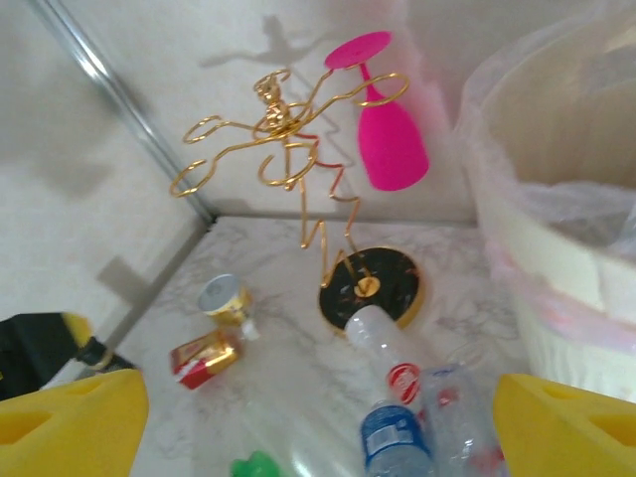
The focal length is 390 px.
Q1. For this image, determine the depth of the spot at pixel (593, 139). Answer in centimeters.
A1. 32.9

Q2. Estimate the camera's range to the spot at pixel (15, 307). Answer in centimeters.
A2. 64.8

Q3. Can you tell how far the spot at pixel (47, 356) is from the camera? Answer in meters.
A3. 0.313

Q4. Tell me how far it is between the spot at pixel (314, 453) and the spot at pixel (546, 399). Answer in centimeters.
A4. 43.3

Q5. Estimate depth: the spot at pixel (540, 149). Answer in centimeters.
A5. 31.6

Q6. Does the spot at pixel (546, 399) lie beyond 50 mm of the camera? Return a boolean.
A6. True

